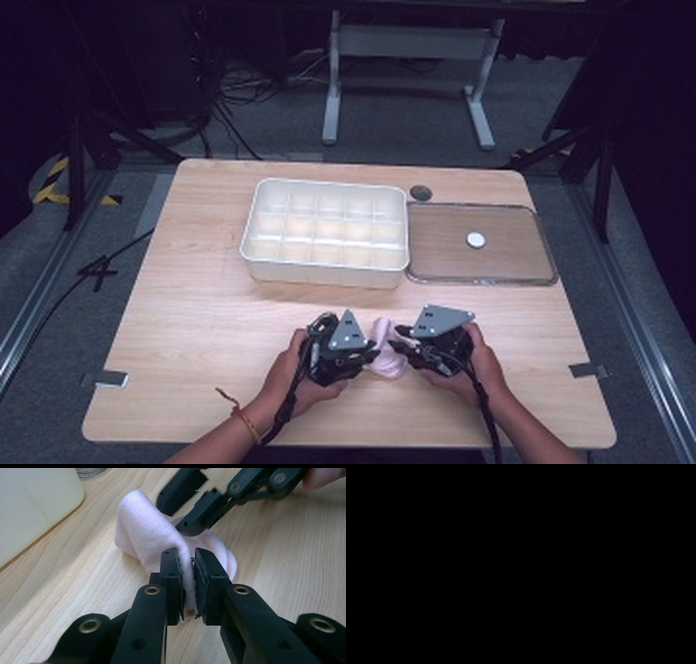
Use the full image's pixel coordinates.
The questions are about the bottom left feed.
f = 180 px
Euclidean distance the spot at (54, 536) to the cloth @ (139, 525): 11.4 cm
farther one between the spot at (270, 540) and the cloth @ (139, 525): the spot at (270, 540)
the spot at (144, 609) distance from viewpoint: 6.2 cm
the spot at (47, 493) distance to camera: 14.4 cm
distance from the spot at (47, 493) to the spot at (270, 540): 19.8 cm
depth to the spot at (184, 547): 9.6 cm
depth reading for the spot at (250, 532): 16.9 cm
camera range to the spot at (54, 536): 16.3 cm
